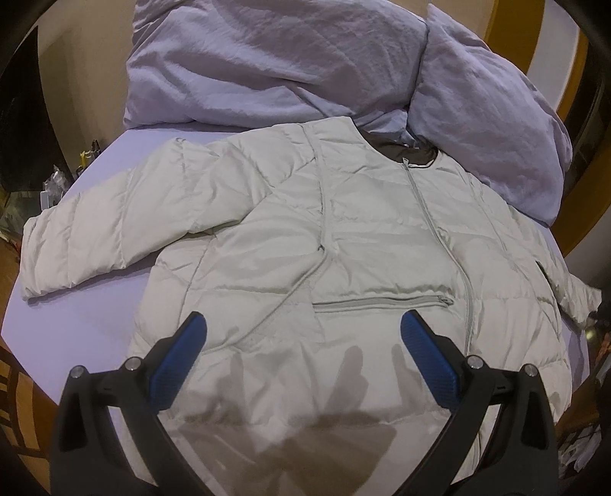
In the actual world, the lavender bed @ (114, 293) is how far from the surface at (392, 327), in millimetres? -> My estimate is 261 millimeters.
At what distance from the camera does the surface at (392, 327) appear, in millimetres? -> I'd estimate 155 millimeters.
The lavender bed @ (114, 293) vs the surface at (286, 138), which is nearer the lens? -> That's the lavender bed @ (114, 293).
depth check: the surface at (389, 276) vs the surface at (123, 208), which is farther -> The surface at (123, 208) is further.
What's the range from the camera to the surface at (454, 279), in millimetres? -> Around 192 millimeters.
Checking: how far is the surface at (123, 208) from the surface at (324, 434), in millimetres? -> 301 millimeters or so.
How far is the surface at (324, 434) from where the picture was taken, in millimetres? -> Around 116 millimeters.
